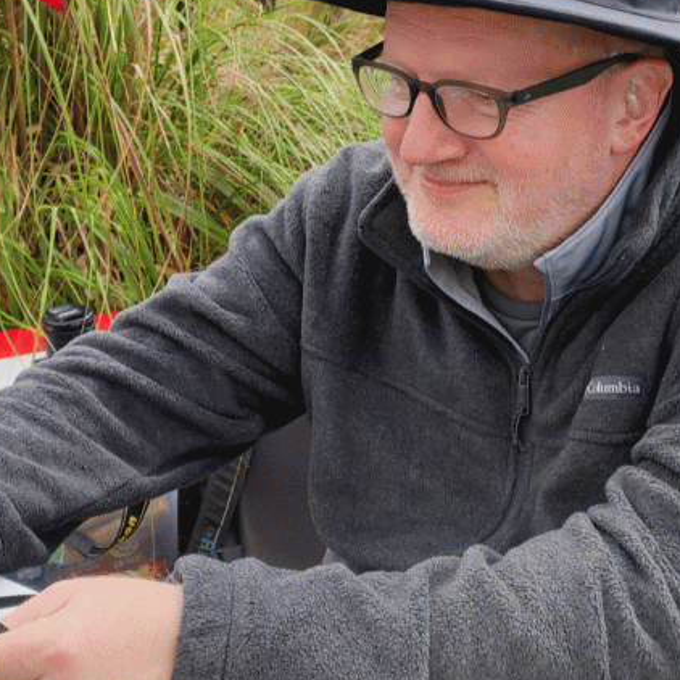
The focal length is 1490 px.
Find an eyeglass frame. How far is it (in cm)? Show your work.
Pixel: (477, 87)
Endpoints: (360, 92), (645, 57)
Size in the image = sqrt((645 - 360)^2 + (92 - 57)^2) = 287 px
Real size: about 18.5 cm
Distance = focal length * real size / size in the image = 1490 * 18.5 / 287 = 96.0 cm
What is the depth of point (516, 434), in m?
1.010
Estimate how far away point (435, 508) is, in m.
1.064
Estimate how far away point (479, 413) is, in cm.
103.7
